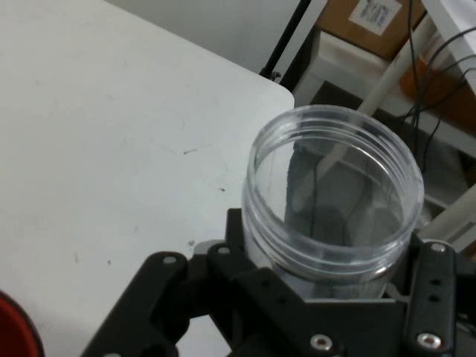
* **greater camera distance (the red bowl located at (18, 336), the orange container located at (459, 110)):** the orange container
